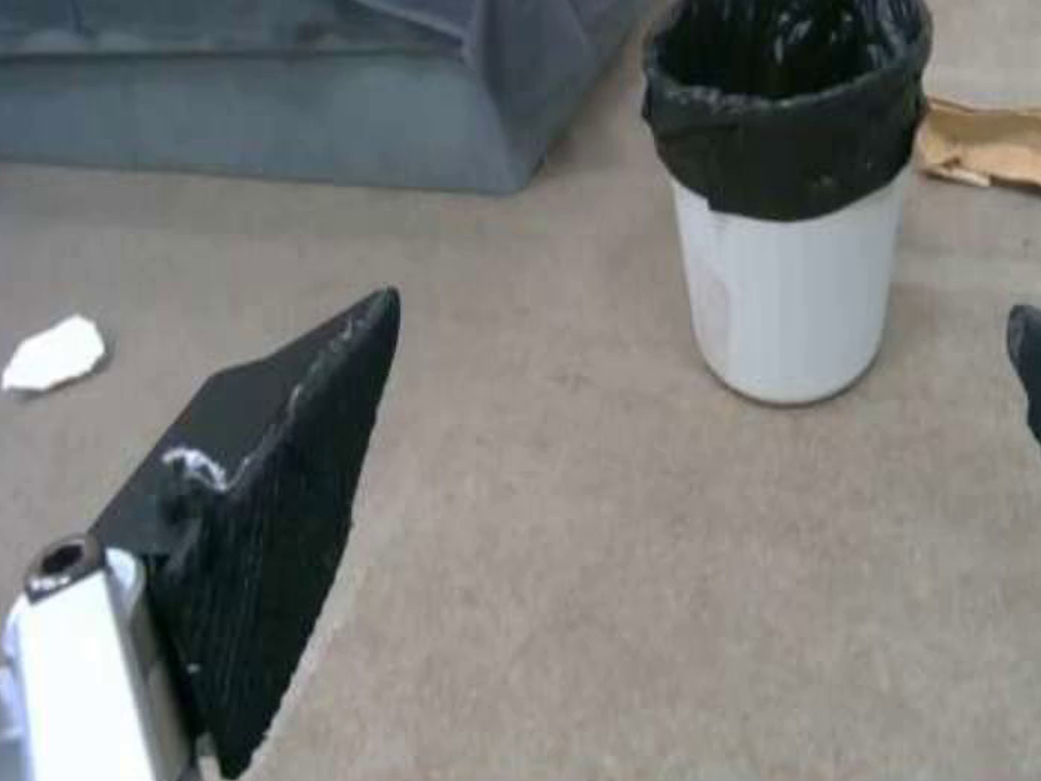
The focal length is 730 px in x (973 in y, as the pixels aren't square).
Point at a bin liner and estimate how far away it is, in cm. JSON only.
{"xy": [783, 105], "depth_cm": 55.1}
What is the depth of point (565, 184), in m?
1.058
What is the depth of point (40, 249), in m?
1.158
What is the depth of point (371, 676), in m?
0.585
